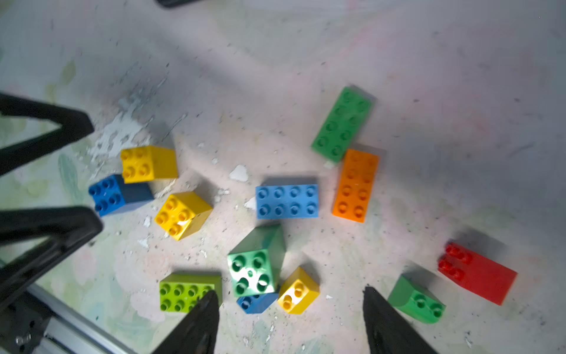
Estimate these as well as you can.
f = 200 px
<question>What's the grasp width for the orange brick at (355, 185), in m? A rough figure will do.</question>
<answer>0.03 metres</answer>
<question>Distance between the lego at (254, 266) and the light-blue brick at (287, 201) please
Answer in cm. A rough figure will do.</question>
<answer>7 centimetres</answer>
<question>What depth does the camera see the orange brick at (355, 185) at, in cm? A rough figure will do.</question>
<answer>20 centimetres</answer>
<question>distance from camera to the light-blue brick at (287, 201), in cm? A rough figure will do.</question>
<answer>20 centimetres</answer>
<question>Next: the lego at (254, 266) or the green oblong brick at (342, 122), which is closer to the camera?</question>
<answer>the lego</answer>
